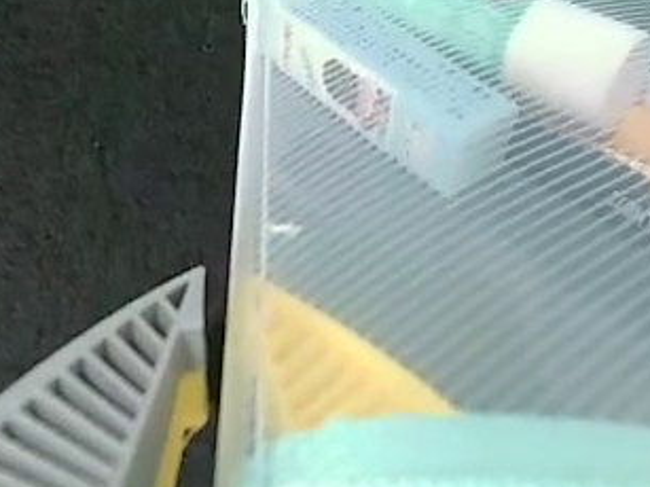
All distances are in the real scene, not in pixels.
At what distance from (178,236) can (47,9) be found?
6.7 centimetres

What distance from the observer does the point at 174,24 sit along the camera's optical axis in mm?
237

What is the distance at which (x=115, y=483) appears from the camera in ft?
0.309

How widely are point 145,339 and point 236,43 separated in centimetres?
14.7

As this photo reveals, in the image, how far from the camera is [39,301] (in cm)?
25.2

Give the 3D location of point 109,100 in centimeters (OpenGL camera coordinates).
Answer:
(-5.5, 3.6, -24.0)

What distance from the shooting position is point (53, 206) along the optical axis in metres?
0.246

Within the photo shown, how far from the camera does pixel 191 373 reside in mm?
107

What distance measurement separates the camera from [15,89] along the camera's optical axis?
238mm

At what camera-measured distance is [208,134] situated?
0.802ft

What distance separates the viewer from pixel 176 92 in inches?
9.49

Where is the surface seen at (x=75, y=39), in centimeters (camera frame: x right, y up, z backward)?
(-6.3, 5.1, -23.6)

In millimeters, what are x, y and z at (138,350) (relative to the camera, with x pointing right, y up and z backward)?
(-20, -12, -105)

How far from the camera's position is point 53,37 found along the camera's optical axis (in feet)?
0.772
